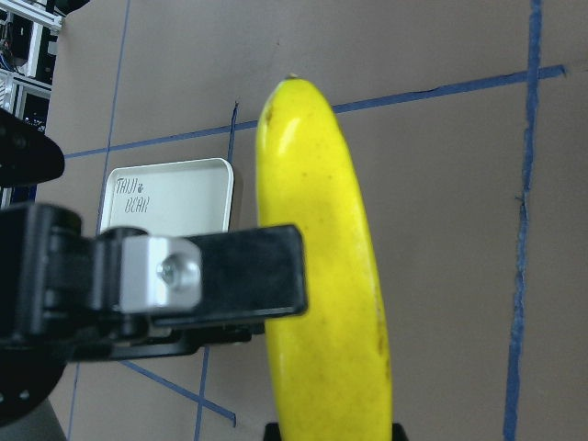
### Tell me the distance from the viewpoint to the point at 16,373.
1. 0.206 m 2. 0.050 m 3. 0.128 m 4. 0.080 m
3

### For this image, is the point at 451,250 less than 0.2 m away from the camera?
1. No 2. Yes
1

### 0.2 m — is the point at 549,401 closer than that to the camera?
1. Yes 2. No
2

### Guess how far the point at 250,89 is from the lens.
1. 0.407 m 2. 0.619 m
2

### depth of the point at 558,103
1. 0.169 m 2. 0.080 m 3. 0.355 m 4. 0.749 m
3

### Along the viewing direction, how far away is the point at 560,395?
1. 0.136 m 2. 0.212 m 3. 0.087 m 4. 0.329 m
4

